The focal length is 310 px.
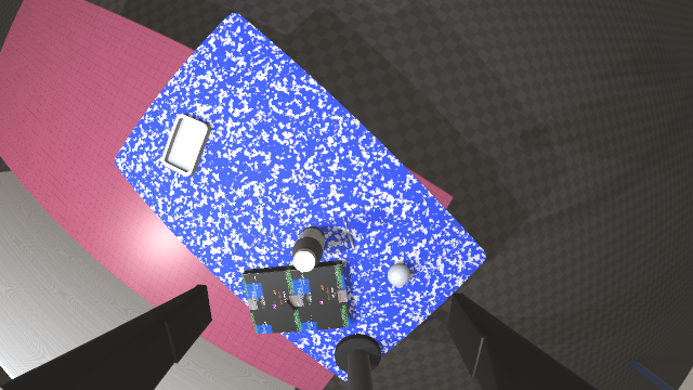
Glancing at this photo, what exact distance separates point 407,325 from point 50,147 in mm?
906

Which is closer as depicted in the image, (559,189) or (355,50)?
(355,50)

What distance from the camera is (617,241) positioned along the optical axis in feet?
4.229

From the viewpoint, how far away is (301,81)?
0.503 m

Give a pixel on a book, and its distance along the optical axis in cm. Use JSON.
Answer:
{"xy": [303, 294], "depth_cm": 51.6}

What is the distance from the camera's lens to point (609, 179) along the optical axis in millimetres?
1248

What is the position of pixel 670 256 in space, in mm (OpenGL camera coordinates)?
(2310, -436, -1323)

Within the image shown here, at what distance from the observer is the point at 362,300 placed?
0.548m

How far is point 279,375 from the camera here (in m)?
0.567

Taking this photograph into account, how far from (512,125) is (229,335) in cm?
130.7

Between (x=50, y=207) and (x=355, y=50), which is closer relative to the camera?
(x=50, y=207)

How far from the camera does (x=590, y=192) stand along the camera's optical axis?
4.110ft

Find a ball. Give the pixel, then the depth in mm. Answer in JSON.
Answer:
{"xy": [399, 274], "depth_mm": 504}

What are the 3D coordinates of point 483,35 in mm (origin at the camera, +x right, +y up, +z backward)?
(606, 707, -1163)

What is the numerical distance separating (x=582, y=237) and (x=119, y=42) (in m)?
1.949

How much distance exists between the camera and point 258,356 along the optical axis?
562 mm

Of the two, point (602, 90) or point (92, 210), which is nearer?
point (92, 210)

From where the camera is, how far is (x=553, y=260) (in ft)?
4.221

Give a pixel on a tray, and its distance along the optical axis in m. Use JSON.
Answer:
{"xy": [185, 144], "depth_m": 0.507}

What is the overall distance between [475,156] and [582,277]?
95.1 cm

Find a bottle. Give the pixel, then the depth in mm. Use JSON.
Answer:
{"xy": [309, 248], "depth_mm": 426}
